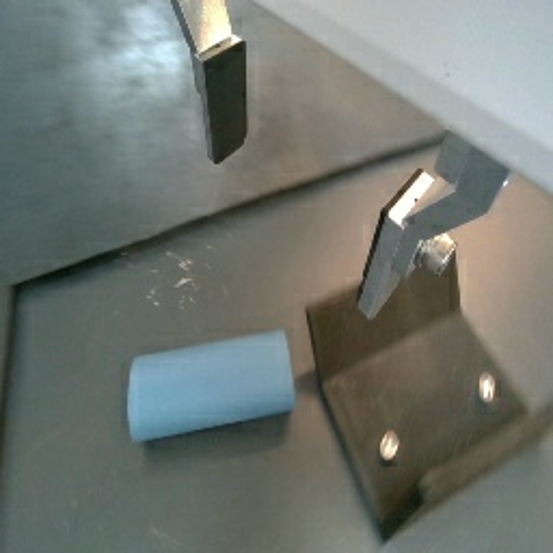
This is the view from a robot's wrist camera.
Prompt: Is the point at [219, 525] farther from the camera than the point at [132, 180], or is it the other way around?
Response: the point at [132, 180]

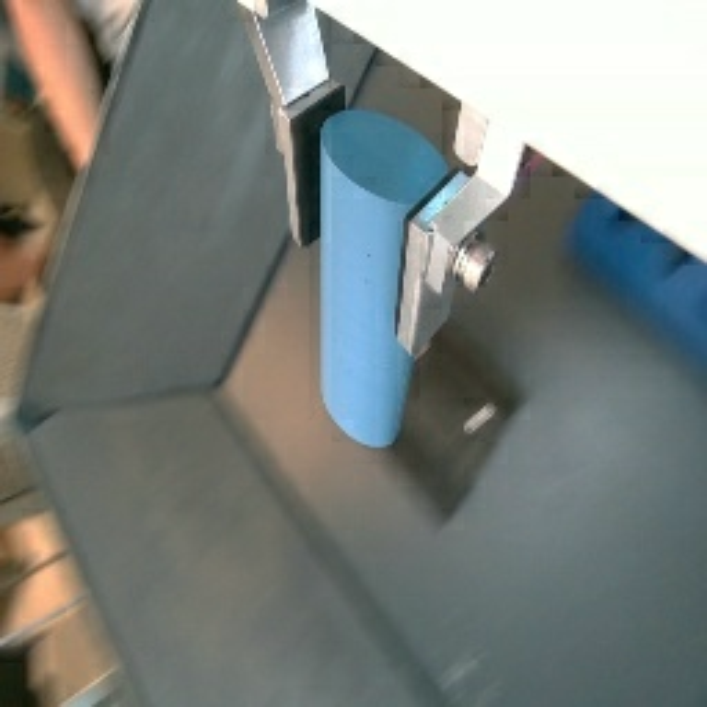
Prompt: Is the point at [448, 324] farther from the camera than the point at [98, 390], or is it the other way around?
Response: the point at [98, 390]

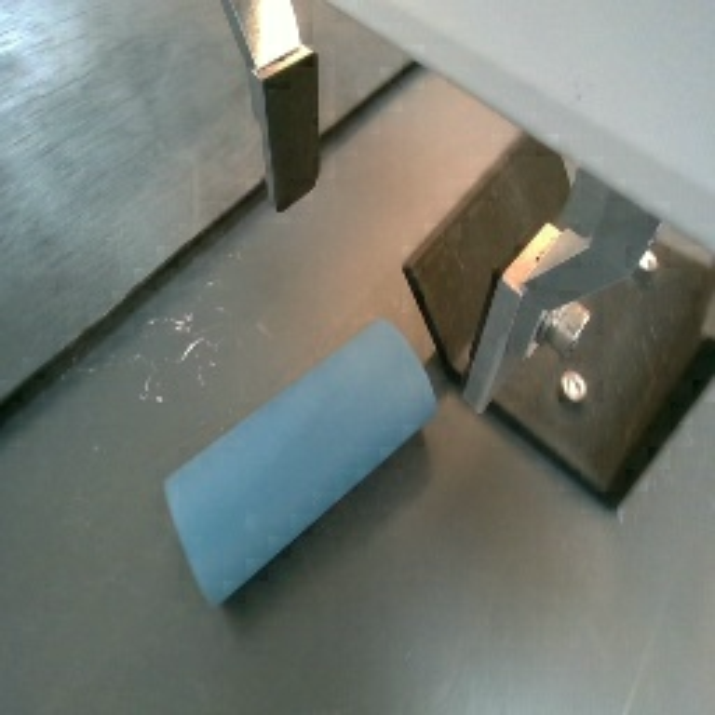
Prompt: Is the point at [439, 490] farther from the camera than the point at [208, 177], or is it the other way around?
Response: the point at [208, 177]

